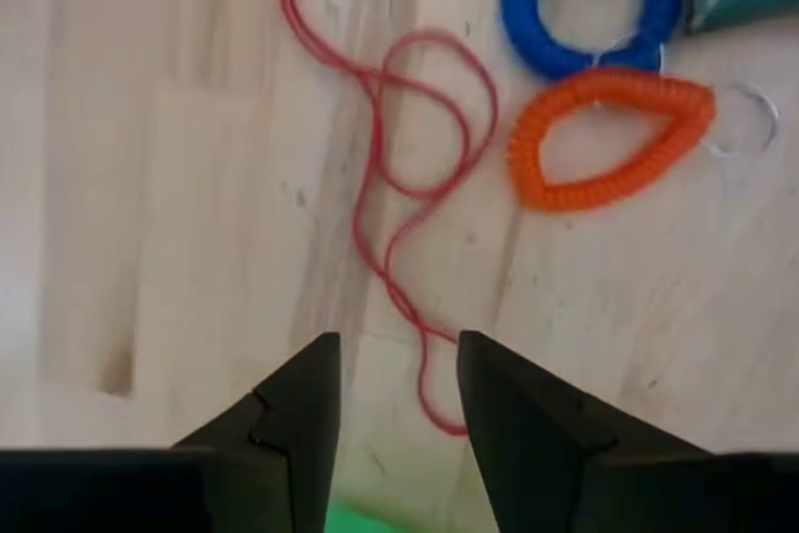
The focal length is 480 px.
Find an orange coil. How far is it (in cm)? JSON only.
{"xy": [669, 96], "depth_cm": 13.7}
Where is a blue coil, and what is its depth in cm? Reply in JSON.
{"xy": [551, 58], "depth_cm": 14.6}
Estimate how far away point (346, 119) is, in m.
0.168
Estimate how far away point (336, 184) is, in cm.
17.3
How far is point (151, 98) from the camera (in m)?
0.180
